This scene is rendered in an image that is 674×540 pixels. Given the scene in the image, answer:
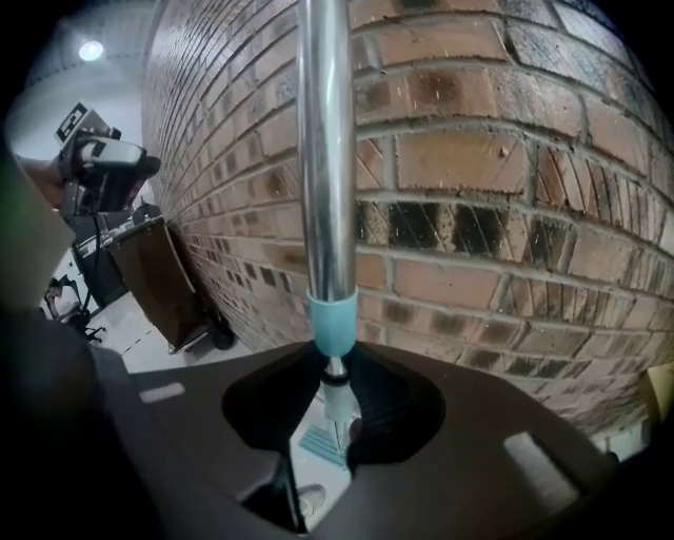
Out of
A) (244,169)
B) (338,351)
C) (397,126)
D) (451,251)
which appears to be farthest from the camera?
(244,169)

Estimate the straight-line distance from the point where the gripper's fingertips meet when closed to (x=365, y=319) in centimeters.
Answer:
14.6

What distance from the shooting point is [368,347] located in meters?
0.091

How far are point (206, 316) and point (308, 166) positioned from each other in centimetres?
139.4

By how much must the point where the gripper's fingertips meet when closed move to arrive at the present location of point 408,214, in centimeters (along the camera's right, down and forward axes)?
(7.5, -10.1, 3.6)

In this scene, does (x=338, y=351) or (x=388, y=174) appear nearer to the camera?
(x=338, y=351)

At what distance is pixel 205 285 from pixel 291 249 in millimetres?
1132

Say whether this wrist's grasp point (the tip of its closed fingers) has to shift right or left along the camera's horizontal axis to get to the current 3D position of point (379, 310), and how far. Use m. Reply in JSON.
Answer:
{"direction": "right", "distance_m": 0.066}

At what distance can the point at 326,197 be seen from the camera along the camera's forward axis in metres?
0.063

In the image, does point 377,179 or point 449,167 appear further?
point 377,179

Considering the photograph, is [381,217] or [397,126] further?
[381,217]

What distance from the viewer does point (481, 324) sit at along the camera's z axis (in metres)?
0.144

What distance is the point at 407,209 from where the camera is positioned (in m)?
0.141

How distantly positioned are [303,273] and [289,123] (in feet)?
0.718

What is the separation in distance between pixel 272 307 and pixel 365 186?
1.268 ft

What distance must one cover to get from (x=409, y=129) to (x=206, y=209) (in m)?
0.535

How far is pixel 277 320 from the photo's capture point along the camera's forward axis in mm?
435

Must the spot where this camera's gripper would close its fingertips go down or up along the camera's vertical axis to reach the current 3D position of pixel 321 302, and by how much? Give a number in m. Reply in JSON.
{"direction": "up", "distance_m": 0.034}

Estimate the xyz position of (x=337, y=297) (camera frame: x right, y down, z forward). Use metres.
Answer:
(0.000, 0.016, 0.077)

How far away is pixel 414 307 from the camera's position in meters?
0.186

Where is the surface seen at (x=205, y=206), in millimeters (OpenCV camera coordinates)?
(-395, -174, 381)

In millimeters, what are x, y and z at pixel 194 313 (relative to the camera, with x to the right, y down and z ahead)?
(-1123, 386, 968)

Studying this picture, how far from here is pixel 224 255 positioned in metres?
0.445

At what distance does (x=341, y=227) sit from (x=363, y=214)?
10.9cm

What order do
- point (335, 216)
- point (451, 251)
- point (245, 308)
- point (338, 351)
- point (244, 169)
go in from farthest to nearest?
1. point (245, 308)
2. point (244, 169)
3. point (451, 251)
4. point (338, 351)
5. point (335, 216)

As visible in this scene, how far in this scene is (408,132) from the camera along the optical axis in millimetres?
107

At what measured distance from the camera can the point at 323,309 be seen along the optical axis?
7.9 cm
